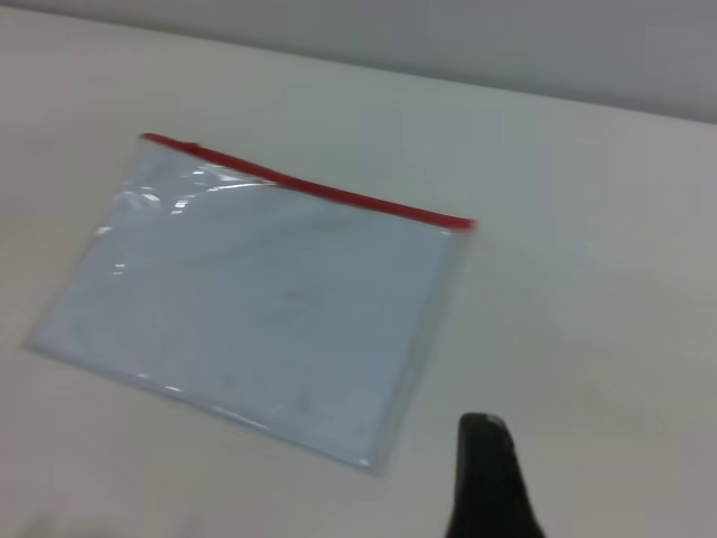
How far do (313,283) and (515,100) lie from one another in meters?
0.282

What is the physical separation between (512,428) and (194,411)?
23.7cm

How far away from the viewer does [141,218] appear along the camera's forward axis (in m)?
0.635

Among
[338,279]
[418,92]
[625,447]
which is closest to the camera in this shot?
[625,447]

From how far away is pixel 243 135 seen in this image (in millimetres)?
684

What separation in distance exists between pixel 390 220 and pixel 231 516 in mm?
278

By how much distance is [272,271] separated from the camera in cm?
58.6

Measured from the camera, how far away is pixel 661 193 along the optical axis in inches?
23.40

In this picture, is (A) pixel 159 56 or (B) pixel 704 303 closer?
(B) pixel 704 303

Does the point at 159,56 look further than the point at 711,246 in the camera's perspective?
Yes

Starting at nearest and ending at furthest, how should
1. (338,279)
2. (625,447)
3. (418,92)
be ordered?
(625,447)
(338,279)
(418,92)

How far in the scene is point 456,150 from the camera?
2.115ft

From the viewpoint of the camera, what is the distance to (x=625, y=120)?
2.121 ft

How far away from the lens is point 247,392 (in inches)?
20.69

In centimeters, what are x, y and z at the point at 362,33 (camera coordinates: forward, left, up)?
(70.7, -1.0, 25.0)

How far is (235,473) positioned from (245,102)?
0.390 meters

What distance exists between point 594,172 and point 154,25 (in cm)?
52.7

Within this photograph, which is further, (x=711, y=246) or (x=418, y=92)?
(x=418, y=92)

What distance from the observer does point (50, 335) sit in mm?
573

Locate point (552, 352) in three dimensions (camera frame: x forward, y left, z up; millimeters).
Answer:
(519, -152, -59)

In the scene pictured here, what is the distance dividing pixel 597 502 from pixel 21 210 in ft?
1.839

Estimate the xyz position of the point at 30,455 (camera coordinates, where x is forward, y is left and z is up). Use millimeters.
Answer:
(515, 241, -135)

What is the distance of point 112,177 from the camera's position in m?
0.670
